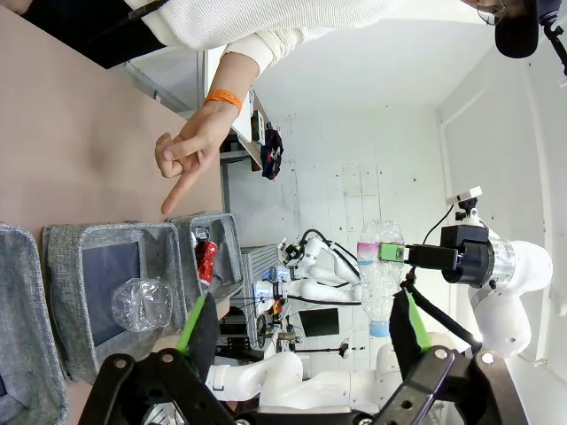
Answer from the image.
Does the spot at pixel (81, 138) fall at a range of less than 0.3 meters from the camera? No
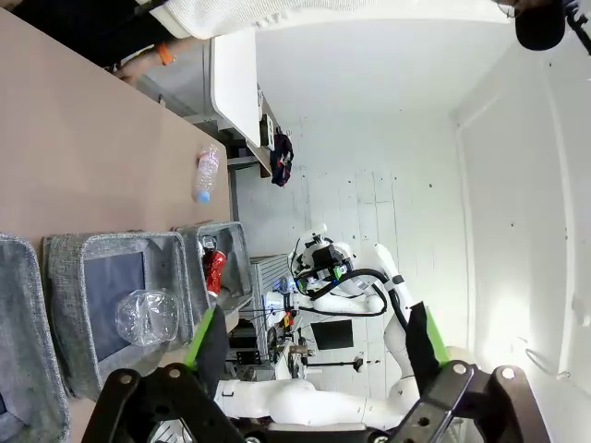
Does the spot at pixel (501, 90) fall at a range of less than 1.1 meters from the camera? No
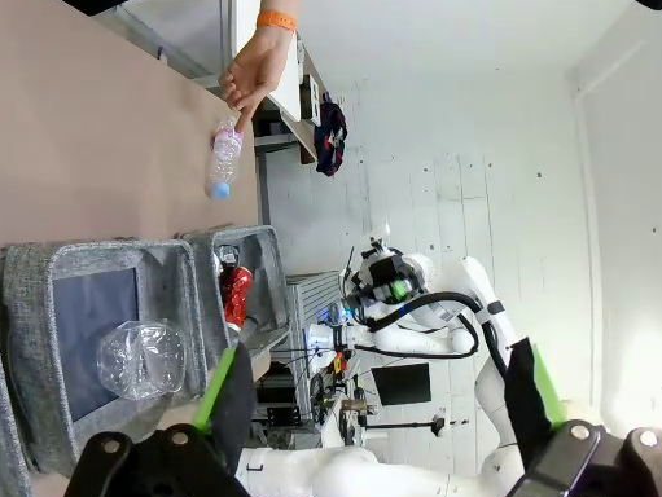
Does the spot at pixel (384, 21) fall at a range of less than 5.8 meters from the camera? Yes
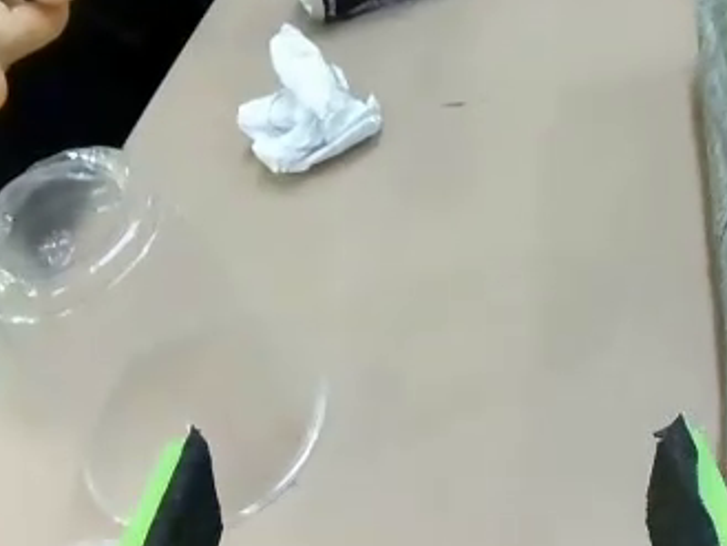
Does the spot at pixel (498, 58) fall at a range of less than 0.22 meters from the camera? No
